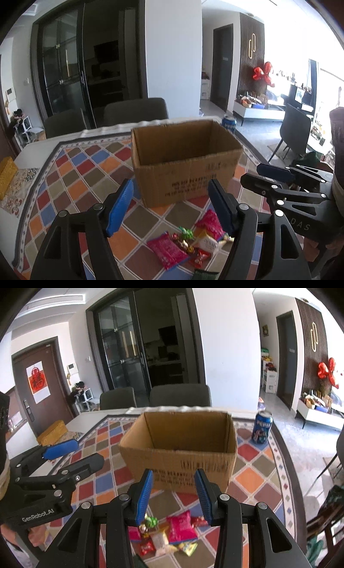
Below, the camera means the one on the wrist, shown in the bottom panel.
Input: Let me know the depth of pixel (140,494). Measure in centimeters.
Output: 8.3 centimeters
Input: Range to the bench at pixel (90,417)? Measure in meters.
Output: 0.869 meters
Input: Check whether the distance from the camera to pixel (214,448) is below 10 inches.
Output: no
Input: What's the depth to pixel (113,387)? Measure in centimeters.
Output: 182.5 centimeters
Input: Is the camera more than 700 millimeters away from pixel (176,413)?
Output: no
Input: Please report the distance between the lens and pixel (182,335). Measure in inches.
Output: 48.9 inches
